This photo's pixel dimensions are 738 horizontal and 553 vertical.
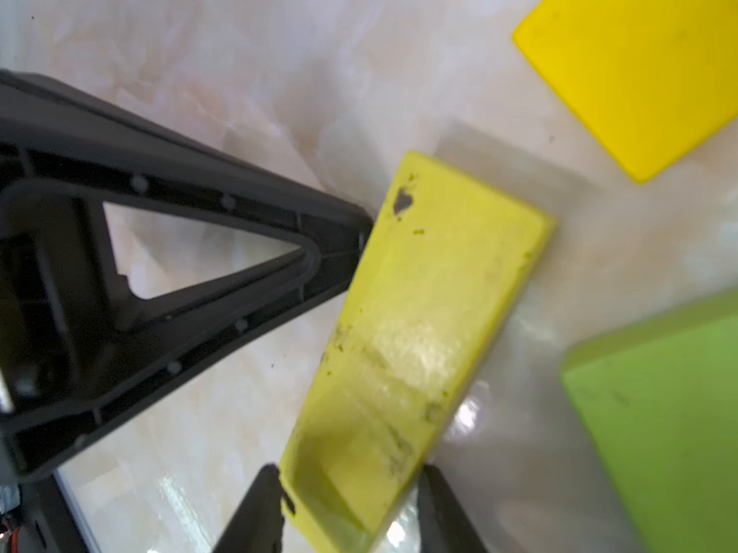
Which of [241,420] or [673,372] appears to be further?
[241,420]

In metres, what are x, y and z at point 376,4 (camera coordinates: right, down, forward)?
(0.001, -0.058, 0.092)

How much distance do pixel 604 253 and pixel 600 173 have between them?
0.043 ft

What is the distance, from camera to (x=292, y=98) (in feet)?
0.352

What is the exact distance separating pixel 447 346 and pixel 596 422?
2.5cm

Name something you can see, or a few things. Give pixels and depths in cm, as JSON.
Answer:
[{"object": "dull yellow block", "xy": [424, 322], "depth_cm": 7.7}]

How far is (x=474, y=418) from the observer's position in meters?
0.092

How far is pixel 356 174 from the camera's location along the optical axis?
10.0 centimetres

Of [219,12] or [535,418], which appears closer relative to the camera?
[535,418]

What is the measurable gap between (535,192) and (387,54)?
0.145 feet

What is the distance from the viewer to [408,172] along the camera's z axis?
0.076m

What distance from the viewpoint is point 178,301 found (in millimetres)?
92

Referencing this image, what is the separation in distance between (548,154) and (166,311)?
84 mm

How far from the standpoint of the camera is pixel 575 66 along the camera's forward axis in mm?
61

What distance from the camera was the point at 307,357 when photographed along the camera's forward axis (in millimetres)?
114

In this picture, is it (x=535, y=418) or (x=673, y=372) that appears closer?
(x=673, y=372)

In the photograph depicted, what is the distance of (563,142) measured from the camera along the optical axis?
0.075 metres

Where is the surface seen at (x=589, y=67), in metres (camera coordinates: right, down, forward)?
(0.032, -0.029, 0.060)
